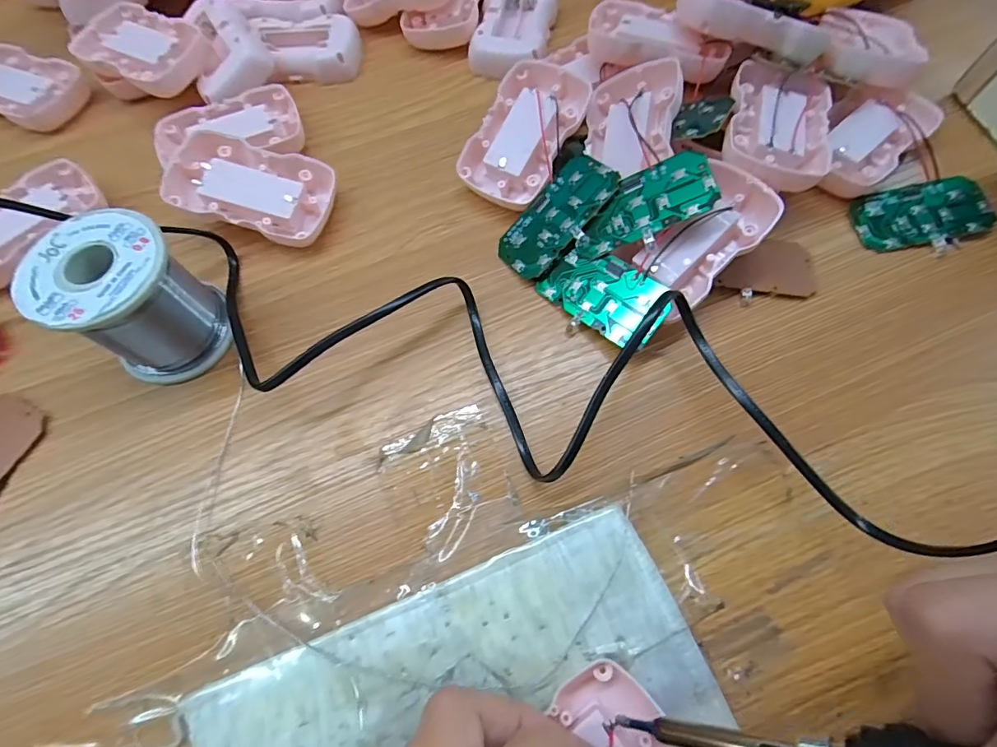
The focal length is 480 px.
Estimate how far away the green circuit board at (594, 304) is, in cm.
25.4
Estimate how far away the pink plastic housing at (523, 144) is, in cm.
29.2
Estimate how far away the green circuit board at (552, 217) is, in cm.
26.8
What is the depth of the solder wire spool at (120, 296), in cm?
23.9
